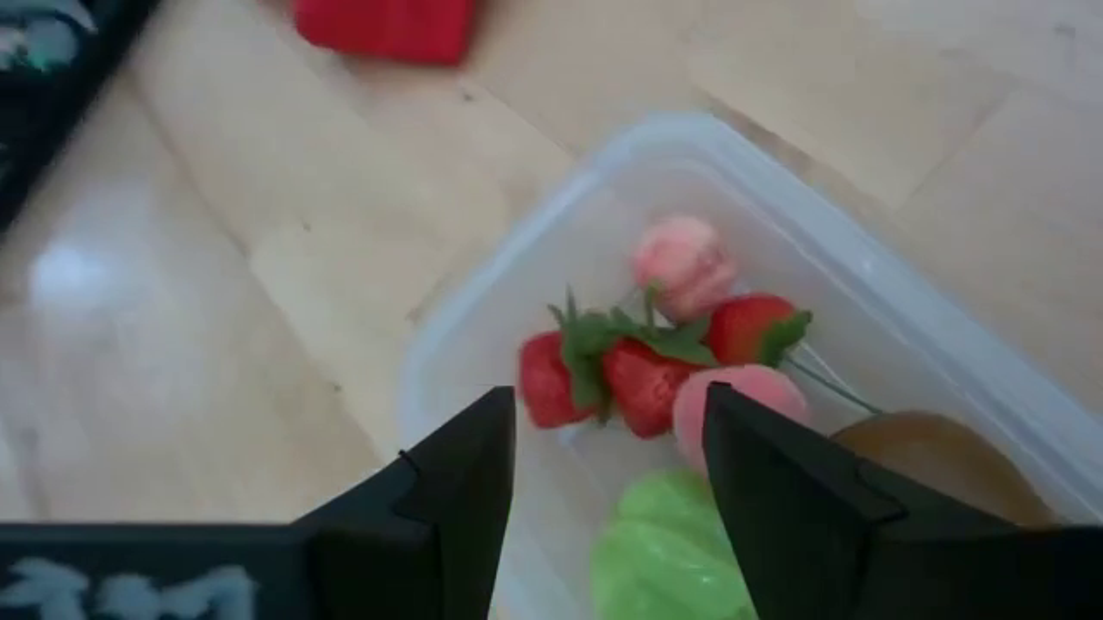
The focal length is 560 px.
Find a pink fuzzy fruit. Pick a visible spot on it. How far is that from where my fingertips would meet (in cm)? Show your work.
Where the fingertips would meet: at (606, 408), depth: about 10.9 cm
Pink fuzzy fruit: at (683, 260), depth: about 16.1 cm
Forward = object depth - fingertip depth = 16.1 - 10.9 = 5.2 cm
Right of the fingertips: about 2.7 cm
Down from the fingertips: about -3.4 cm
Distance = sqrt(forward^2 + right^2 + down^2) = sqrt(5.2^2 + 2.7^2 + (-3.4)^2) = 6.8 cm
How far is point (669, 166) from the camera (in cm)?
19.9
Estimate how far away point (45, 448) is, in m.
0.321
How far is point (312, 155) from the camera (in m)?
0.276
